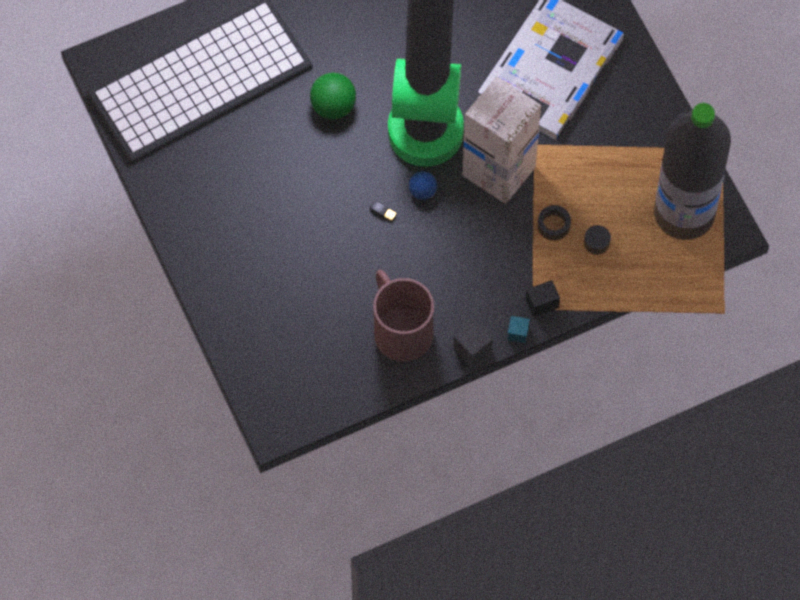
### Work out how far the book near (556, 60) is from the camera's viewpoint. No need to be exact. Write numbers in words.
four hundred fifty-seven centimetres

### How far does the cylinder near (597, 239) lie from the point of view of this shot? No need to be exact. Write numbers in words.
four hundred forty-six centimetres

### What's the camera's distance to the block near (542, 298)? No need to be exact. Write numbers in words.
four hundred forty centimetres

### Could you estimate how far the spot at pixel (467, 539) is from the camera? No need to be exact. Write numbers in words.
three hundred eighty-one centimetres

